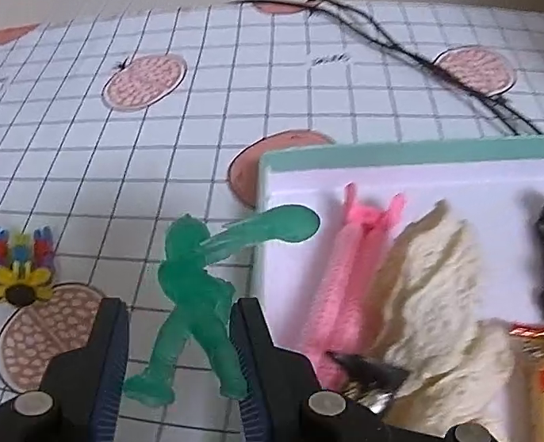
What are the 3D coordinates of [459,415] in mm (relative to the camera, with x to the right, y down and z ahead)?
(67, 66, 150)

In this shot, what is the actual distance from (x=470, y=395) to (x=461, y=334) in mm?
22

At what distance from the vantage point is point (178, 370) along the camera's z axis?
223 mm

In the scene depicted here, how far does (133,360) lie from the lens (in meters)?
0.227

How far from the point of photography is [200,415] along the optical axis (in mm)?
210

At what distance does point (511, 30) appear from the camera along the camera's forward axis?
0.373 metres

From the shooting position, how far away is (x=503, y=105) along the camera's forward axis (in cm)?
30.7

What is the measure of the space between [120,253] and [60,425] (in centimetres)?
19.8

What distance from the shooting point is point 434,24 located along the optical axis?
38.1 centimetres

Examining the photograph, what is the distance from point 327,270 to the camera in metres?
0.225

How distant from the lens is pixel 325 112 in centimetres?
32.4

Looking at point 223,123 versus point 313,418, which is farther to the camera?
point 223,123

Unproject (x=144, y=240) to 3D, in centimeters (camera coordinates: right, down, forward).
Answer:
(-7.2, 1.2, 27.1)

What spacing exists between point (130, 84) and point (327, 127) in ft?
0.529

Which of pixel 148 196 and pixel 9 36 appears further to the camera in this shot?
pixel 9 36

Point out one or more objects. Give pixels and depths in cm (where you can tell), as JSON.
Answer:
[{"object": "cream lace cloth", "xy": [434, 300]}, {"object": "pink hair roller", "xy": [347, 268], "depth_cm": 22.2}, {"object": "teal-rimmed white tray", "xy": [442, 154], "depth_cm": 26.1}]

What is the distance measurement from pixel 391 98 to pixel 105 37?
26.3 centimetres

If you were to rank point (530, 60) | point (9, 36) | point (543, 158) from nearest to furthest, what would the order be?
1. point (543, 158)
2. point (530, 60)
3. point (9, 36)
